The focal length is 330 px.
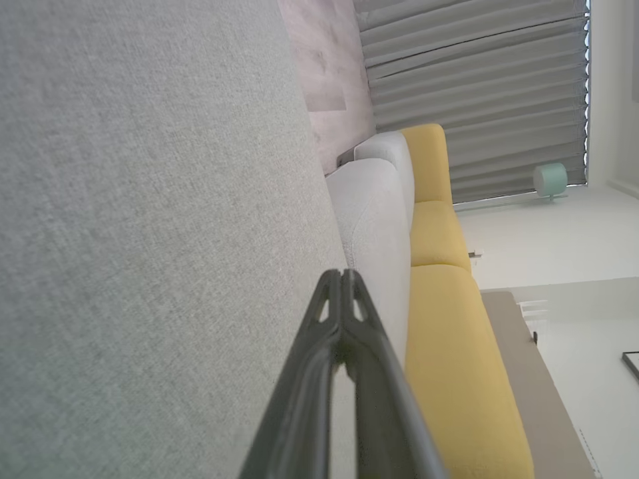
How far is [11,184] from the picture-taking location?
4.14 inches

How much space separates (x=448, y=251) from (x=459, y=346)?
79.5 cm

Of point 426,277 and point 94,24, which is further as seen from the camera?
point 426,277

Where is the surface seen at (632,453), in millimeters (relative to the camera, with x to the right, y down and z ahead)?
(1215, 833, 1096)

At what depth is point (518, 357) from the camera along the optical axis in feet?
4.433

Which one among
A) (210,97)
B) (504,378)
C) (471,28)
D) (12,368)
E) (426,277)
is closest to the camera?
(12,368)

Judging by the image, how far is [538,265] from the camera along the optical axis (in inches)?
77.50

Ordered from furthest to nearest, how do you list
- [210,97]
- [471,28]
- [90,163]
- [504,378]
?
[471,28], [504,378], [210,97], [90,163]

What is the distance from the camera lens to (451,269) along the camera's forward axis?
1603mm

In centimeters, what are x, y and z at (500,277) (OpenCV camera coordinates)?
(113.1, 23.8, 194.7)

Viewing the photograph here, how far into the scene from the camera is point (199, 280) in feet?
0.561

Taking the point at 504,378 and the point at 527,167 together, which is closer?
the point at 504,378

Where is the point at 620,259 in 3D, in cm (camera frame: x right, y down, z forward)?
(179.8, 11.4, 179.1)

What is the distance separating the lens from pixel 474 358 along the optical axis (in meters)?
1.004

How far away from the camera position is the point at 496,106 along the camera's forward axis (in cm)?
309.5

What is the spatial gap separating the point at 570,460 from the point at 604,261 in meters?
1.403

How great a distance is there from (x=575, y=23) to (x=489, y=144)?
1190 millimetres

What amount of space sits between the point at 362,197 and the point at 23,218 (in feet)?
2.615

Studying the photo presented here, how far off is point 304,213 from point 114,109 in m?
0.189

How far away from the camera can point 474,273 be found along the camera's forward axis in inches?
81.57

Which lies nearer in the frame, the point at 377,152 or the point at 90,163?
the point at 90,163

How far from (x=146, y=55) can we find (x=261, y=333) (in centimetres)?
16.6

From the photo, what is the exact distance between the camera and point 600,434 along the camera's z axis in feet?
3.932
